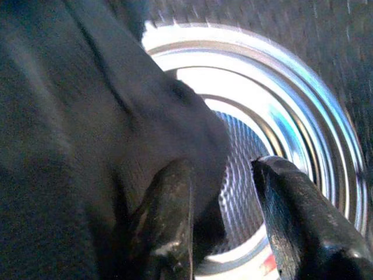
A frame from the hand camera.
1. For this image, determine the depth of pixel [108, 169].
(1) 5.6 centimeters
(2) 8.3 centimeters
(2) 8.3 centimeters
2. Along the viewing direction, how far away is the dark garment seen at [87, 116]?
(1) 8.4 centimeters
(2) 15.7 centimeters
(1) 8.4 centimeters
3. In this image, is pixel [163, 43] over 60 centimeters away from the camera?
(1) Yes
(2) No
(2) No
4. Estimate the true distance between pixel [310, 89] and pixel [108, 169].
(1) 48.2 centimeters
(2) 24.1 centimeters
(1) 48.2 centimeters
